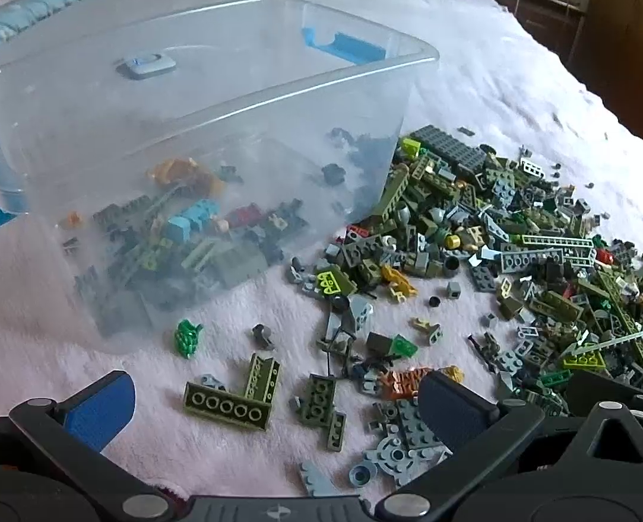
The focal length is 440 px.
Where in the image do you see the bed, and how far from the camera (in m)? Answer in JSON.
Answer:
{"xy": [477, 59], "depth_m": 0.744}

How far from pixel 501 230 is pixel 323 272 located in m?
0.17

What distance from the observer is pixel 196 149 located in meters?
0.19

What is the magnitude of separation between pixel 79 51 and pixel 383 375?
305 mm

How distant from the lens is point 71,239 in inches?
6.94

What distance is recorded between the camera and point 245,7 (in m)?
0.33

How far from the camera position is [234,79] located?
36.9 centimetres

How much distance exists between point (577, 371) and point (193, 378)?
0.825 feet

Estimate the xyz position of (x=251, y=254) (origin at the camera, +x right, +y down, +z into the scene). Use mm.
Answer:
(-45, -4, 285)

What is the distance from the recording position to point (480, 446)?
0.08 m

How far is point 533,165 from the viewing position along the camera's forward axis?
45.9 centimetres

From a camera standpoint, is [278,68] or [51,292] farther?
[278,68]

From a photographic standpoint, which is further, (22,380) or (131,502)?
(22,380)

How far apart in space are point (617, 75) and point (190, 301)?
1894mm

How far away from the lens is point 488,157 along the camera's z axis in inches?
17.93

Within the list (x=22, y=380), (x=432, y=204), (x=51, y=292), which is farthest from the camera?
(x=432, y=204)

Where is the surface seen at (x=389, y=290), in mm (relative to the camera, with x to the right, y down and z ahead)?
(49, 21, 315)

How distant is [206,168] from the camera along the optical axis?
0.660ft
